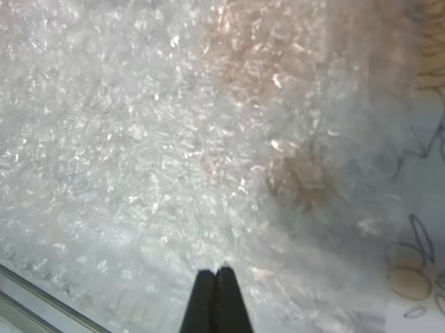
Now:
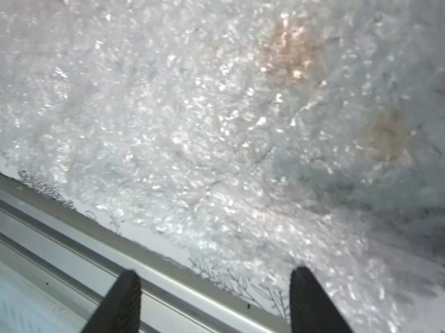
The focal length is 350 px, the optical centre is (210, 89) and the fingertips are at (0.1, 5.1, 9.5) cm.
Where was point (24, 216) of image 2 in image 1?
[31, 285]
